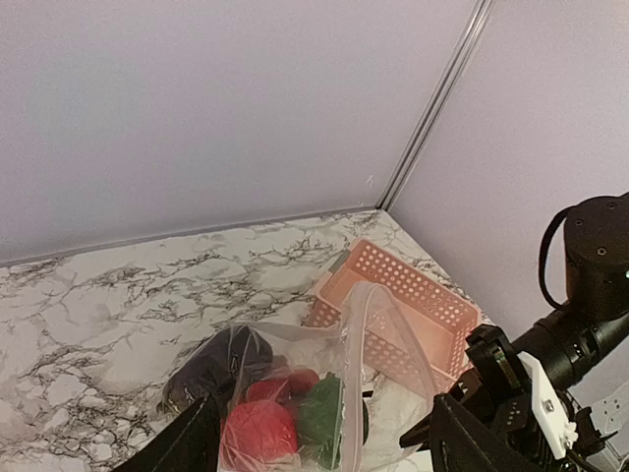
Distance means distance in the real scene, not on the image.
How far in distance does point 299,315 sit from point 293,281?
7.1 centimetres

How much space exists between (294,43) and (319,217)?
388 millimetres

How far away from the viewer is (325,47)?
1.700ft

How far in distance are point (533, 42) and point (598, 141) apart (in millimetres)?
269

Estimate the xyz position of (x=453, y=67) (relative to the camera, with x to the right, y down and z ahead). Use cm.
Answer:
(33.6, -44.4, 71.5)

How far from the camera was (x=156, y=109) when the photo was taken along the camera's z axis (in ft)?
1.419

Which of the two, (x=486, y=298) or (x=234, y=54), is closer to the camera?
(x=234, y=54)

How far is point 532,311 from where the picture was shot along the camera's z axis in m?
0.679

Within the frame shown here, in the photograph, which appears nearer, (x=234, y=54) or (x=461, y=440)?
(x=461, y=440)

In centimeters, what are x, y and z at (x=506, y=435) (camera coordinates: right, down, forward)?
(8.6, 8.9, 11.9)

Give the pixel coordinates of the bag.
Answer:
(294, 392)

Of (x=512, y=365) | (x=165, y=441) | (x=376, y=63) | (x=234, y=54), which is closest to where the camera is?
(x=165, y=441)

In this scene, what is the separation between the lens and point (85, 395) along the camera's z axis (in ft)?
1.020

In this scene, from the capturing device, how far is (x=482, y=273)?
2.544 ft

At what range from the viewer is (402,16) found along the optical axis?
0.543 m

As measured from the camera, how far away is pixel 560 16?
0.486m

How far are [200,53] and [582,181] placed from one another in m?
0.763

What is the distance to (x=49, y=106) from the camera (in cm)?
32.3
